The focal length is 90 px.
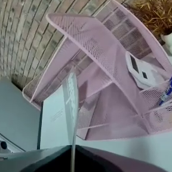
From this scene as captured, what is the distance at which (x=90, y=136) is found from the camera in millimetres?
293

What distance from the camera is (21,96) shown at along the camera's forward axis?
0.820 m

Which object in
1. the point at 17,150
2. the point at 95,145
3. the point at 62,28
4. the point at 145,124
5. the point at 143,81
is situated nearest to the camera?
the point at 62,28

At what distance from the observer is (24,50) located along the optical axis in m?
0.604

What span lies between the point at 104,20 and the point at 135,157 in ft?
1.739

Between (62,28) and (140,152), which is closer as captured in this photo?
(62,28)

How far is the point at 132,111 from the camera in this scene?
156mm

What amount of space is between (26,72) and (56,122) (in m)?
0.823

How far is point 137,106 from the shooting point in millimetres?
138

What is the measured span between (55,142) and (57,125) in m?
0.029

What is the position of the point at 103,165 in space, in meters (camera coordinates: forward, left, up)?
(0.055, -0.016, -0.063)

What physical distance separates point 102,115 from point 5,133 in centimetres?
89.2

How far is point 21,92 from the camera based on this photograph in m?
0.840

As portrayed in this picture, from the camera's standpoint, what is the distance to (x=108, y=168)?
52 mm

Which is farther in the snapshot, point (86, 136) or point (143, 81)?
point (86, 136)

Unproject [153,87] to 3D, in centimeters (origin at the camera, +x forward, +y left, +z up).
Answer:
(16.9, -14.0, 0.1)

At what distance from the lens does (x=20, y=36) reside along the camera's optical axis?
540 mm
